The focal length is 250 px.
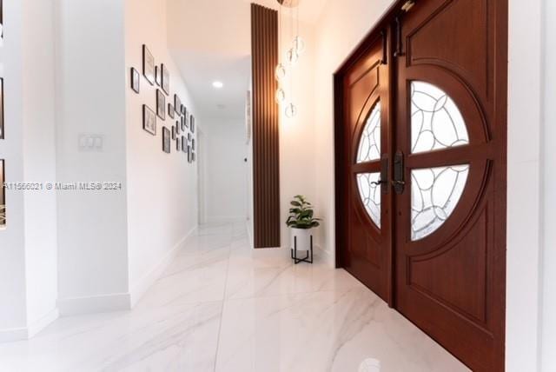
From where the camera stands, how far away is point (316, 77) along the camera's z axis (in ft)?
9.61

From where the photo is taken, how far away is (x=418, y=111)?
151 cm

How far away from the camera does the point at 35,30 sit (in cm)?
155

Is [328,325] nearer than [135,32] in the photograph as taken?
Yes

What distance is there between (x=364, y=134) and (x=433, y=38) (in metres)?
0.88

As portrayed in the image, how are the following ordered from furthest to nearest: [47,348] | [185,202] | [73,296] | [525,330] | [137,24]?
[185,202] > [137,24] > [73,296] > [47,348] > [525,330]

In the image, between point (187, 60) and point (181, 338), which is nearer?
point (181, 338)

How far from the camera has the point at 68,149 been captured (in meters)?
1.70

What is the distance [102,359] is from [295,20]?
3485 mm

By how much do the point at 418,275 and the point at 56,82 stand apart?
106 inches

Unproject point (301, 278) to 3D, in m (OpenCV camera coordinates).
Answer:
(0.21, 0.85, 2.29)

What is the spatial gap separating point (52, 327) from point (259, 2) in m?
3.48

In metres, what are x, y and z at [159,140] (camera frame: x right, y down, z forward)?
(-1.24, -0.48, 2.59)

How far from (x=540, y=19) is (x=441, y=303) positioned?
1.29m

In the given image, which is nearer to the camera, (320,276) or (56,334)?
(56,334)

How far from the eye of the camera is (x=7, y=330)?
4.67 feet

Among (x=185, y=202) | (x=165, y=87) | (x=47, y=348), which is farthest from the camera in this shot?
(x=185, y=202)

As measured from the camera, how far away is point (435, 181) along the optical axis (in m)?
1.38

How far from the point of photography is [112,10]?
1739 millimetres

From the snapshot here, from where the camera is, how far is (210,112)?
5.58 metres

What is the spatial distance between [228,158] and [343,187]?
4064 millimetres

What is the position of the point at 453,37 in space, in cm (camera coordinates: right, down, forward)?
(88, -75, 125)

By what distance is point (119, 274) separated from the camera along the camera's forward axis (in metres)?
1.77
